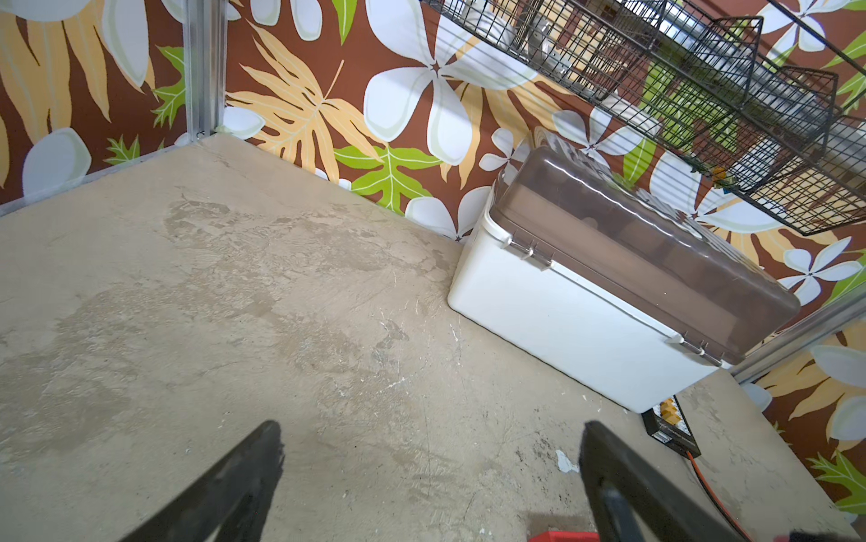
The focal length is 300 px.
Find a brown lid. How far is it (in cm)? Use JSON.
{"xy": [614, 234], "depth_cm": 31.5}
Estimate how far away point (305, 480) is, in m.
0.218
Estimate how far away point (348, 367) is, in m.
0.294
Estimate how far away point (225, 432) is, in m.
0.218
